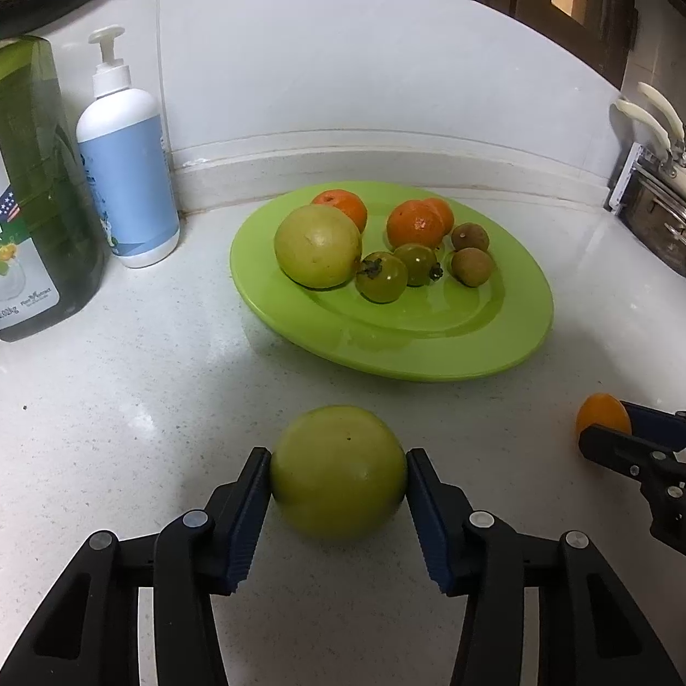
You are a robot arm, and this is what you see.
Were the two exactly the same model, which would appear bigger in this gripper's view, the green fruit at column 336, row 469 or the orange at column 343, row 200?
the green fruit
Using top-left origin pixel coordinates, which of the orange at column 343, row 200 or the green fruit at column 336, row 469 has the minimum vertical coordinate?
the orange
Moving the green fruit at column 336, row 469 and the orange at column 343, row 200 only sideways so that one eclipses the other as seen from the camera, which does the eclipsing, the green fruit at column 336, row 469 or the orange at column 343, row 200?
the green fruit
